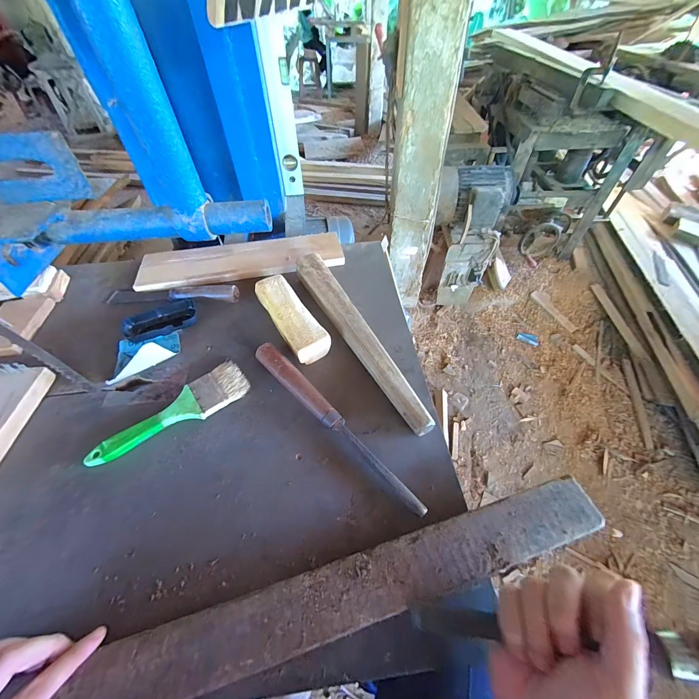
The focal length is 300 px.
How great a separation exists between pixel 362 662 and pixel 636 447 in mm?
1332

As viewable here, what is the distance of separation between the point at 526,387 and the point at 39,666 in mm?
1448

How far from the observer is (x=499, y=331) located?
4.814 feet

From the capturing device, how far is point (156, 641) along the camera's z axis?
0.254 meters

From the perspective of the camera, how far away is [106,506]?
1.093ft

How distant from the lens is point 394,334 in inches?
18.91

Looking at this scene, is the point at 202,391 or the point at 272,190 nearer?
the point at 202,391

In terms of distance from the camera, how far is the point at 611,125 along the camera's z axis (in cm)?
118.2

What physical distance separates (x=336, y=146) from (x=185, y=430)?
268.7 centimetres

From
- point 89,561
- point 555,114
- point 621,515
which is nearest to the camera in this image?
point 89,561

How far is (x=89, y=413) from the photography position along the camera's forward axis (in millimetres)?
401

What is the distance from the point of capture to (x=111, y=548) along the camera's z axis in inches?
12.14

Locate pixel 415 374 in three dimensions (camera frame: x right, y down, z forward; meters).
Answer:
(0.096, 0.036, 0.438)

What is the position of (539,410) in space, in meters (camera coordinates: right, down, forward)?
(0.771, 0.245, 1.216)

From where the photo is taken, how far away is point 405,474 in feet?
1.158

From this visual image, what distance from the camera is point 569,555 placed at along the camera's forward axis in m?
0.913

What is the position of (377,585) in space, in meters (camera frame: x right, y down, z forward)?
(0.026, 0.215, 0.274)

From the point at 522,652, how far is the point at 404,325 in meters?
0.377

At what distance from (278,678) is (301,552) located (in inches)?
3.46

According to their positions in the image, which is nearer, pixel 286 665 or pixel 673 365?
pixel 286 665

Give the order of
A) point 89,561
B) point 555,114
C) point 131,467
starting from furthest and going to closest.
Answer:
1. point 555,114
2. point 131,467
3. point 89,561

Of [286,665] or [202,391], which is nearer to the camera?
[286,665]

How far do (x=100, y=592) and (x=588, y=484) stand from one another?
1.293 m
